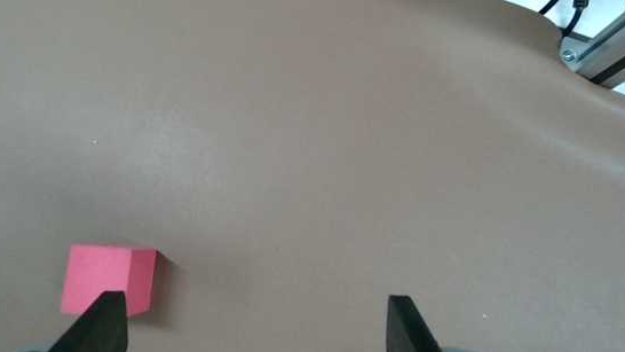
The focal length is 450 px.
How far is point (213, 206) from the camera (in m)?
0.456
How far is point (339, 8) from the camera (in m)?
0.489
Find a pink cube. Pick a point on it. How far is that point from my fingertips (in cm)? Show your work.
Where the fingertips would meet: at (257, 319), depth ≈ 16.4 cm
Pink cube: at (100, 270), depth ≈ 39.2 cm
Ahead = object depth − fingertip depth = 39.2 − 16.4 = 22.8 cm
Right of the fingertips ≈ -15.4 cm
Down from the fingertips ≈ 4.3 cm
Straight-line distance = √(ahead² + right² + down²) = √(22.8² + (-15.4)² + 4.3²) = 27.8 cm
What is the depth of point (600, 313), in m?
0.397
